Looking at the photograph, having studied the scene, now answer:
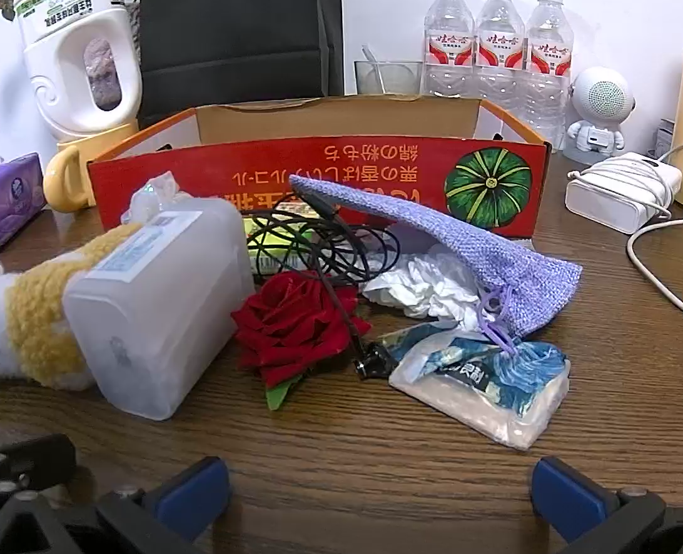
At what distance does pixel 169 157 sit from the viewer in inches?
11.89

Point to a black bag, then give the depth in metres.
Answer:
(241, 10), 0.489 metres

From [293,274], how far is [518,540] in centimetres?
13.9

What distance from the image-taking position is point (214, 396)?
0.19 meters

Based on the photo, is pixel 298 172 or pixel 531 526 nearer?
pixel 531 526

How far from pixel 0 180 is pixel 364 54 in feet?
1.55

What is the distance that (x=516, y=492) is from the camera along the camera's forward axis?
0.454ft

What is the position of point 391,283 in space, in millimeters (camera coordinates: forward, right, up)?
(218, 23, -3)

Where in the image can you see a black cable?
[319,244]

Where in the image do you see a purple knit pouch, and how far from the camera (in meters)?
[463,247], 0.190 meters

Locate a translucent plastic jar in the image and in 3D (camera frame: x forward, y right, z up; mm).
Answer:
[163,303], at (162, -65, -8)

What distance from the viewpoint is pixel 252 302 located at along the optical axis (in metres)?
0.20

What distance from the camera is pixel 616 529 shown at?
0.06m

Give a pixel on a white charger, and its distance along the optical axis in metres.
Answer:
(620, 191), 0.325 metres

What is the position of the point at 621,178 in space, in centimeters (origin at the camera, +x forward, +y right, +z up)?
(34.8, 23.8, 9.5)

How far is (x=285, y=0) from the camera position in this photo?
0.47 m

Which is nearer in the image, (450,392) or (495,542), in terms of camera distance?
(495,542)

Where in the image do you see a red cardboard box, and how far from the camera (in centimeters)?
(278, 157), 29.2 centimeters

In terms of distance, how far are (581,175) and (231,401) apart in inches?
13.41

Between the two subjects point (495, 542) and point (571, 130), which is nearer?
point (495, 542)

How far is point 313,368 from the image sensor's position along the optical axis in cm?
20.1

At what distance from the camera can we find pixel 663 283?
0.844ft

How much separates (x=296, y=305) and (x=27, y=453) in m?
0.12
